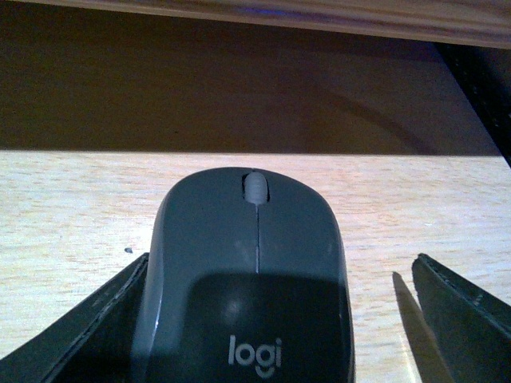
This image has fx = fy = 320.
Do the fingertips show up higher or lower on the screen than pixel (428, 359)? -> higher
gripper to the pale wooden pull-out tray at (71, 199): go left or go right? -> left
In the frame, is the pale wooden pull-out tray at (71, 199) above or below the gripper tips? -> above
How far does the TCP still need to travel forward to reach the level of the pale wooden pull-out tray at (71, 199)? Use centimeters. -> approximately 2.1 cm
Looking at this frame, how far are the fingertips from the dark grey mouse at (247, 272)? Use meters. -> approximately 0.023 m
